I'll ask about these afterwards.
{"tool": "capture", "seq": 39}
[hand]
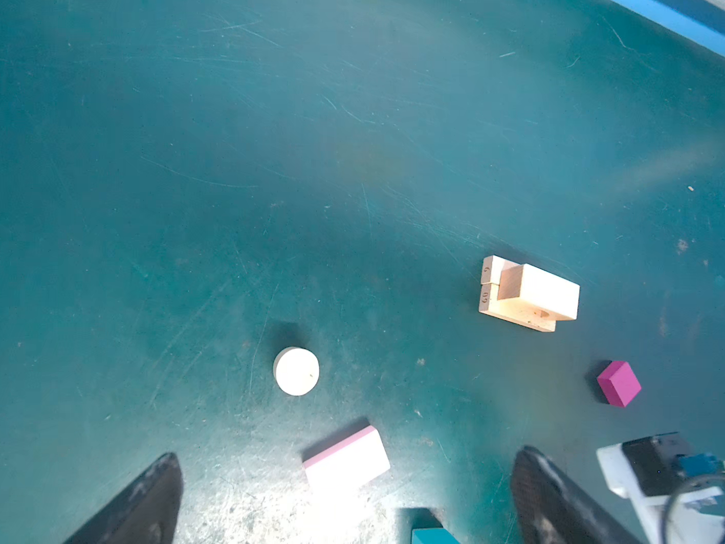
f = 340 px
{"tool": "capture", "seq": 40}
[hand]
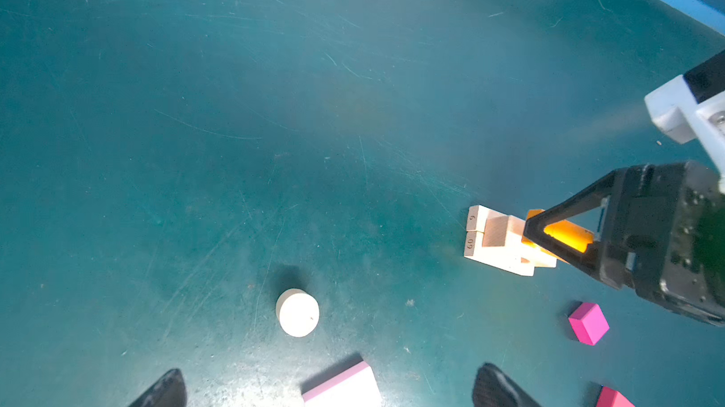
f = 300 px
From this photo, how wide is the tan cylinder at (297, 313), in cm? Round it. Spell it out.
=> Three centimetres
